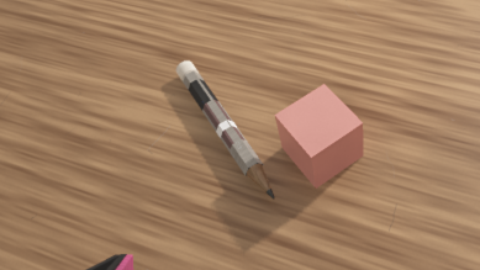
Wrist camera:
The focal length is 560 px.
**Let me know if the pencil at (223, 126) or the cube at (320, 135) is nearer to the fingertips. Use a full sentence.**
Of the pencil at (223, 126) and the cube at (320, 135), the one closer to the gripper's fingertips is the cube.

**Tell me the distance from the viewpoint to the spot at (463, 258). Use a full sentence.**
Looking through the camera, the spot at (463, 258) is about 9.2 inches away.

**In which direction and by how much should the end effector translate sideways to align with the spot at (463, 258)? Use a full sentence.**
The left/right gap between the gripper fingers and the spot at (463, 258) measures 2.6 inches to the right.

